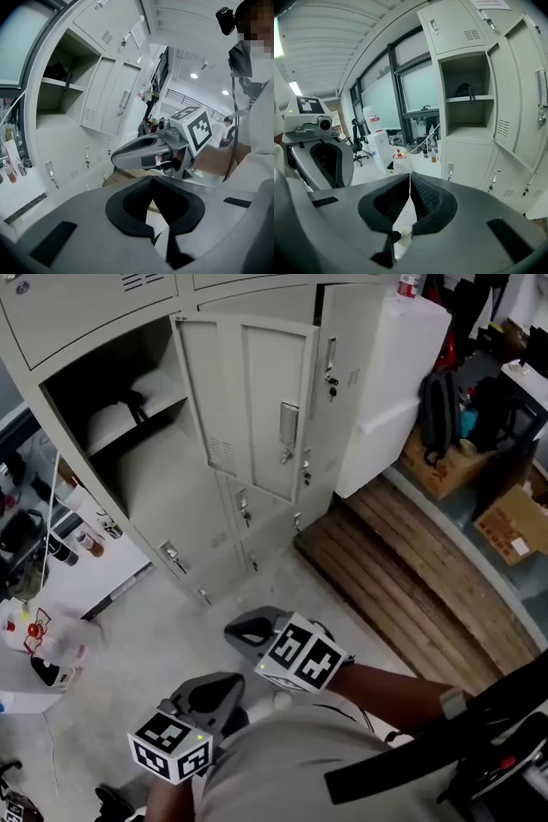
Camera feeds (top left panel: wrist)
Input: what is distance between the spot at pixel [140, 101] and the spot at pixel [148, 98]
Use centimeters. Number only.
Output: 79.3
Input: How far off is the spot at pixel [148, 98] from whoever took this picture, in centimeters? Number only.
Output: 176.5
Input: Depth reading at the spot at pixel [131, 127], in centimeters? Number only.
Output: 118.2
Input: Tell me by how much the spot at pixel [140, 101] is farther from the camera than the spot at pixel [84, 85]. Use centimeters. Number only.
Output: 69.1
Input: Which one's nearer, the spot at pixel [89, 141] or the spot at pixel [192, 91]?
Output: spot at pixel [89, 141]
Input: The spot at pixel [179, 97] is how far from the camera, in centimeters? Number only.
Output: 521.6
